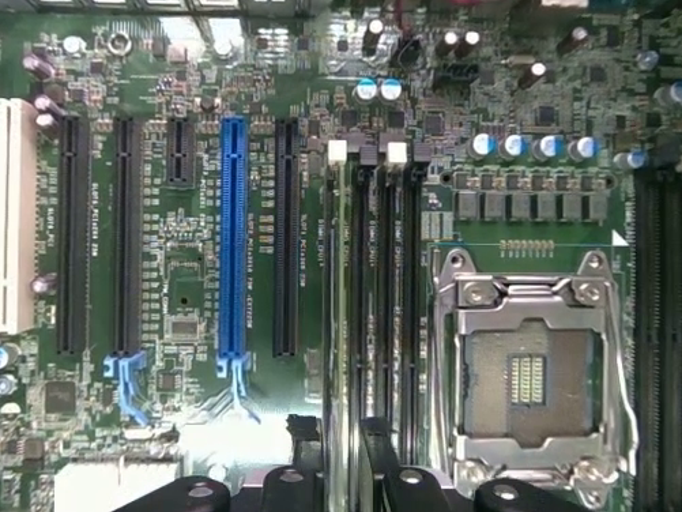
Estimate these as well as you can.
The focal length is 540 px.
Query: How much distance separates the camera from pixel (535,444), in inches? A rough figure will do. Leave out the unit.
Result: 9
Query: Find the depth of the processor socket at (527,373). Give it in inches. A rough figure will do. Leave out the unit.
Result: 9
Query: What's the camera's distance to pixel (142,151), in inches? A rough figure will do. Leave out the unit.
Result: 8
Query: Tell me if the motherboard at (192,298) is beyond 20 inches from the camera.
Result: no
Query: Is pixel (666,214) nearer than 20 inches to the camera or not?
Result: yes
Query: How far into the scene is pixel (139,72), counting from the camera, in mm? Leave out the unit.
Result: 204
